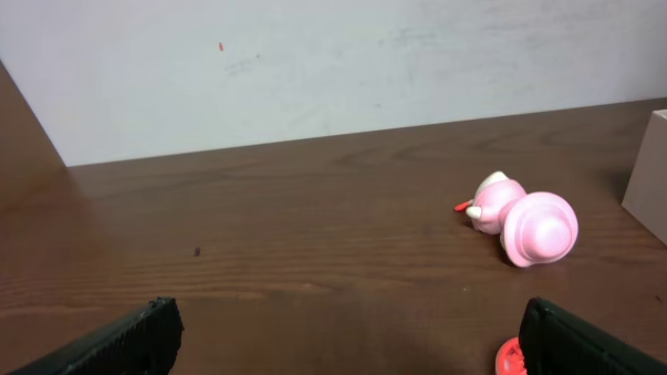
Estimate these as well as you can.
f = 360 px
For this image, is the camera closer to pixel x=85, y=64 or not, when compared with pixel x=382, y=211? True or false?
False.
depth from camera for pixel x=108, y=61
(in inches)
22.8 in.
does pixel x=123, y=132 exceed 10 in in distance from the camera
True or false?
True.
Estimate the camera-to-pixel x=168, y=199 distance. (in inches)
20.5 in.
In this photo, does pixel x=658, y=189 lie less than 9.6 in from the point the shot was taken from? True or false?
False.
